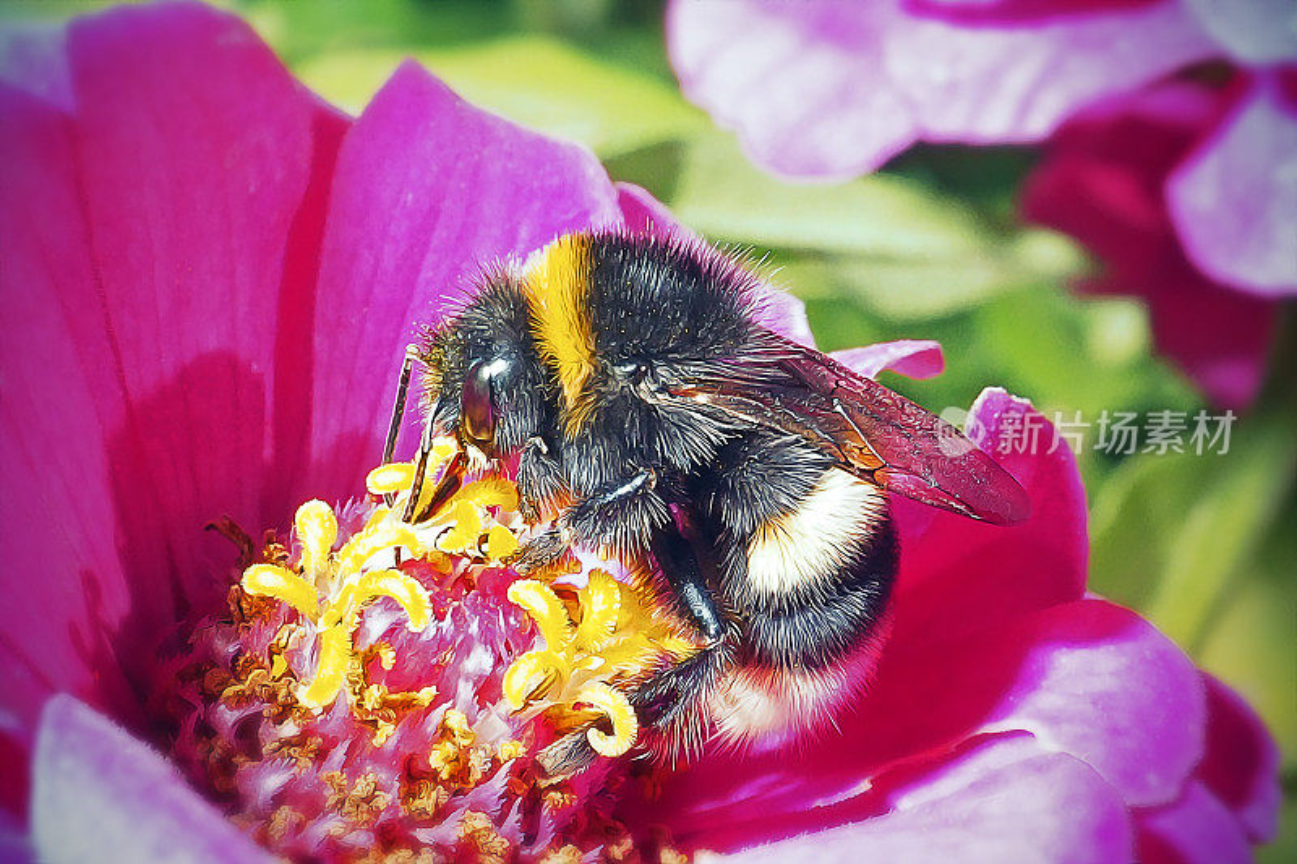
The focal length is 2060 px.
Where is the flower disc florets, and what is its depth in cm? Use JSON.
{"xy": [410, 684], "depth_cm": 6.4}
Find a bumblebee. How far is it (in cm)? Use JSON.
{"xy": [696, 470], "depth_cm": 6.3}
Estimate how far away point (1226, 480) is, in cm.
7.7
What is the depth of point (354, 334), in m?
0.067
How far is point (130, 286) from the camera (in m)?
0.063
